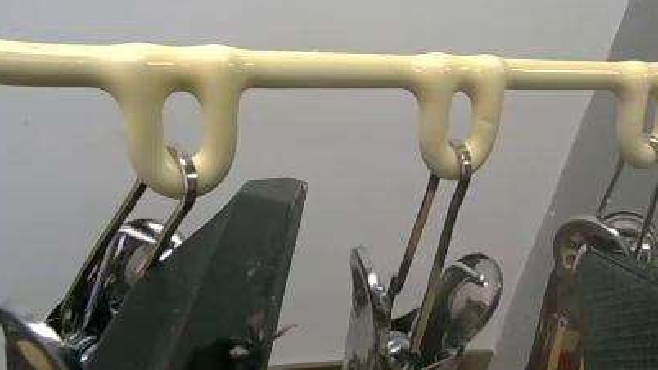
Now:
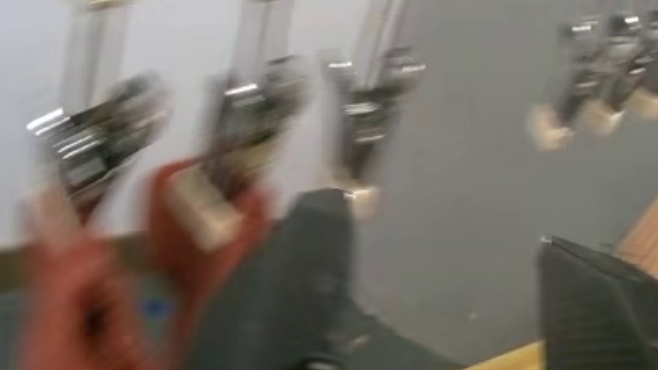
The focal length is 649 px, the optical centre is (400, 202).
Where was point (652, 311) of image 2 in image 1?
on the gripper
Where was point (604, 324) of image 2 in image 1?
on the gripper
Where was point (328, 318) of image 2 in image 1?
on the gripper
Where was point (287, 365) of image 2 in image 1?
on the gripper
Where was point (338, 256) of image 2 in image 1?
on the gripper
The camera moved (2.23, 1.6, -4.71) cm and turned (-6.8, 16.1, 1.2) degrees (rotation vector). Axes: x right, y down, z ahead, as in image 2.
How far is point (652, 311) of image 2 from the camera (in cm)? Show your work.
Same point in image 1: it moves with the camera, so can't triangulate
Depth by eye: about 7.8 cm
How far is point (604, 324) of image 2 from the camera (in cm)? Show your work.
Same point in image 1: it moves with the camera, so can't triangulate
Depth by eye: about 8.1 cm
